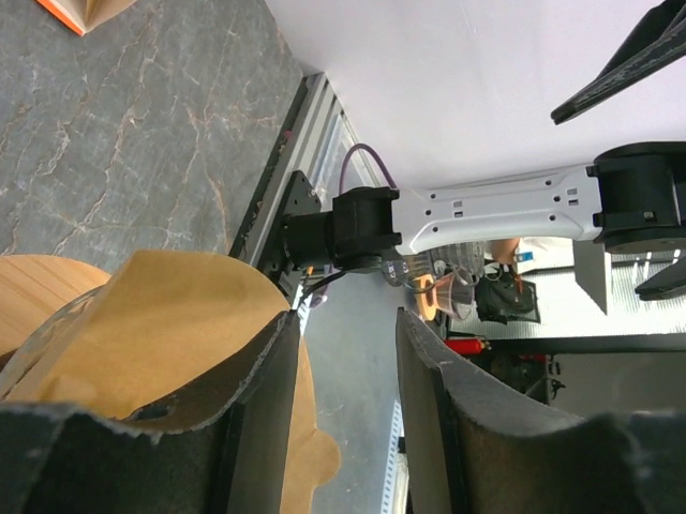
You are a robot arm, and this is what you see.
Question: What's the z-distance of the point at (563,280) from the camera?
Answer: Close to 396.4 cm.

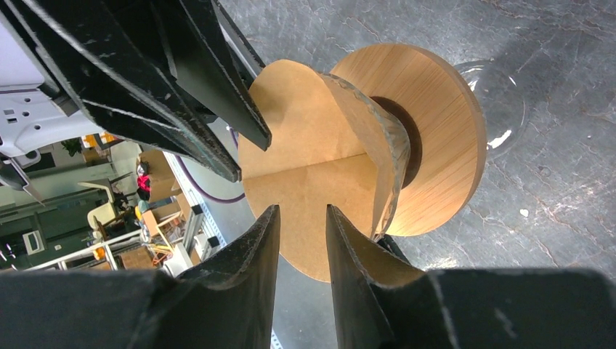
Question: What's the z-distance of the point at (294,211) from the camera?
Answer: Close to 18.9 cm.

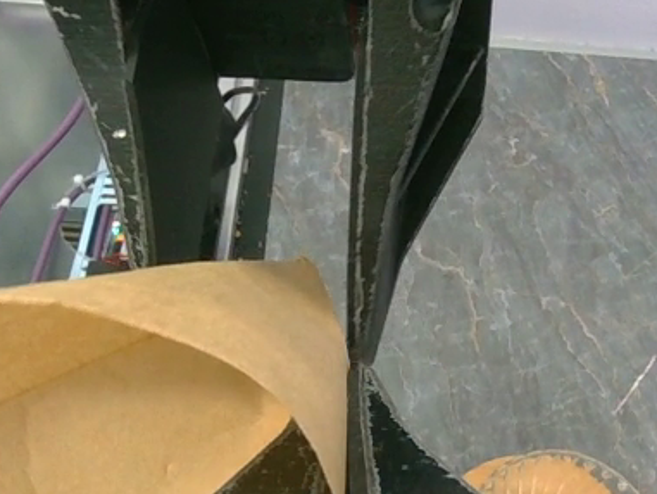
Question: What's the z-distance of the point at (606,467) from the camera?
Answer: Close to 55.4 cm.

